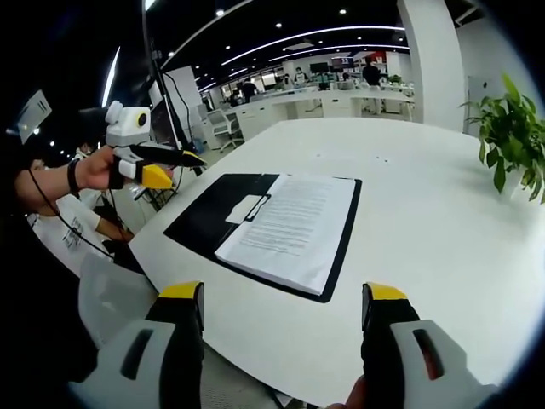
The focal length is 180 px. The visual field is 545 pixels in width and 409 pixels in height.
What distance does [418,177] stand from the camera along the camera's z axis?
375 millimetres

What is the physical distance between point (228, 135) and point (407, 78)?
6.238m

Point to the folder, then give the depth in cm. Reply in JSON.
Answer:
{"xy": [204, 213], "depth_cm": 47.5}

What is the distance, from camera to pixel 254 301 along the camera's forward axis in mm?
250

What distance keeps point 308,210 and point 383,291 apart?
30.5 centimetres

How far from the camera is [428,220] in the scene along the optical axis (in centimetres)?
27.0

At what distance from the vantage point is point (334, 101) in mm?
1994

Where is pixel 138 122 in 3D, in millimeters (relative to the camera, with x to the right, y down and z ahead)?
(-223, -136, 195)

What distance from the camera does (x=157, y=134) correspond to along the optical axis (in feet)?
2.044

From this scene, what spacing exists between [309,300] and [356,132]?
739 mm

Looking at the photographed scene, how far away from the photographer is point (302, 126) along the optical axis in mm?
941

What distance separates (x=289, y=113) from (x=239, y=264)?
320.0 cm

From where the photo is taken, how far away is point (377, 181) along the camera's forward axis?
15.95 inches

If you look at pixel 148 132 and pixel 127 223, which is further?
pixel 127 223

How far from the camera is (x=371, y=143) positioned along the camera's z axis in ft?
1.918

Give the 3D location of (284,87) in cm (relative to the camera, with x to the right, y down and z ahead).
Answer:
(17.2, -373.3, 465.9)

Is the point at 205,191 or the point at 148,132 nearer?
the point at 148,132

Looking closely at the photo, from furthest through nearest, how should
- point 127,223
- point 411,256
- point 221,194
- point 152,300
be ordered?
point 127,223, point 221,194, point 152,300, point 411,256
